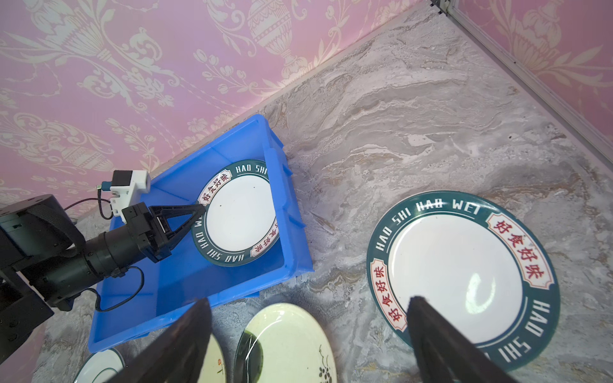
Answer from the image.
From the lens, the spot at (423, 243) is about 27.9 cm away.
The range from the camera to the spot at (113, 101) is 45.0 cm.
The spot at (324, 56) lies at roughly 48.8 cm from the camera.
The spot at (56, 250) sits 26.1 cm from the camera.
